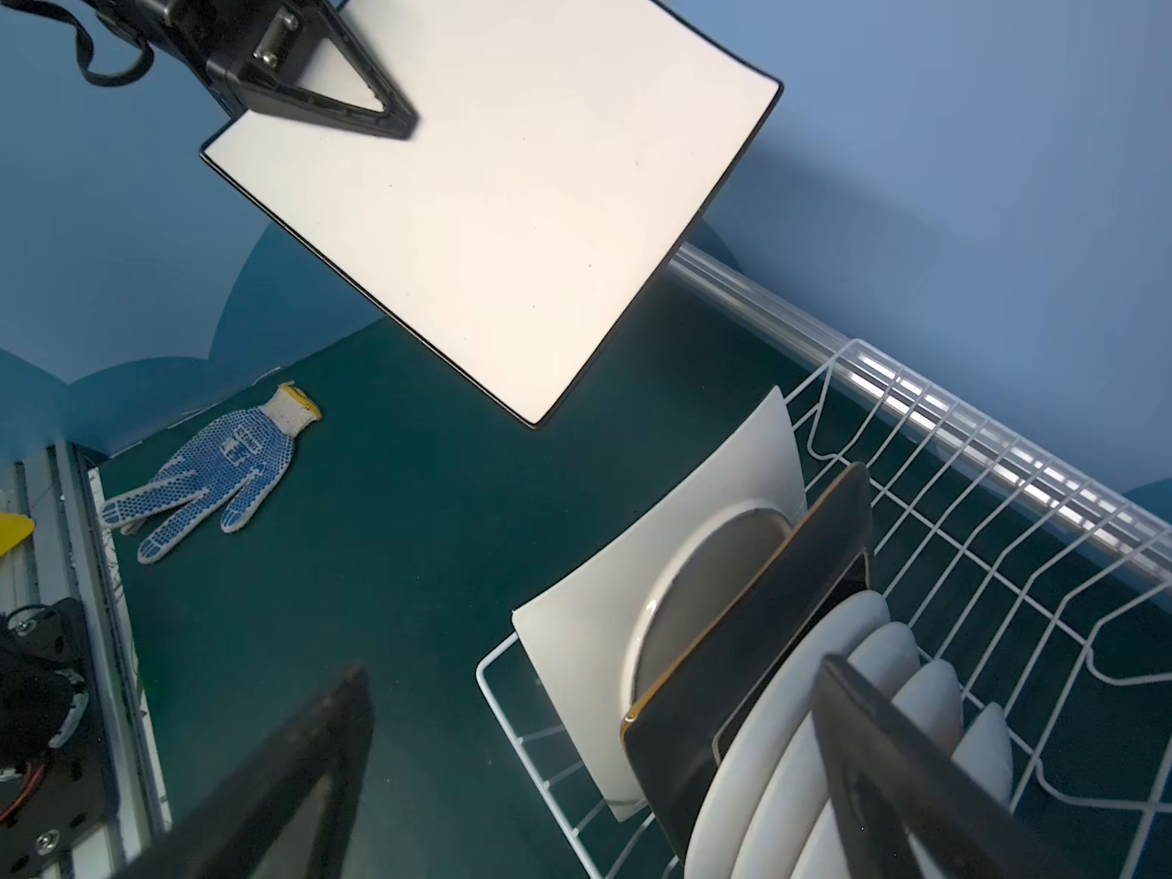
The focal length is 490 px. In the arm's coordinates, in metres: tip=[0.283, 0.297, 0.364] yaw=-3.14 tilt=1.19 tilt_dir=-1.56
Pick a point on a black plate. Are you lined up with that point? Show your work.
Black plate: at (750, 669)
Going straight down, the gripper lands at: (582, 816)
Error right in the image ≈ 0.084 m
Error up in the image ≈ 0.043 m
Image right, in the arm's axes = (cos(yaw), sin(yaw)) = (cos(-3.14), sin(-3.14)) = (-1.000, -0.002)
Image up, in the arm's axes = (-sin(yaw), cos(yaw)) = (0.002, -1.000)
Move = error right × image right + error up × image up = 0.084 × (-1.000, -0.002) + 0.043 × (0.002, -1.000) = (-0.084, -0.043) m
Goal = tip + move = (0.283, 0.297) + (-0.084, -0.043) = (0.199, 0.254) m
Length of the move = √((-0.084)² + (-0.043)²) = 0.094 m
Lined up (within 0.02 m)? 0.094 ≥ 0.02, so no
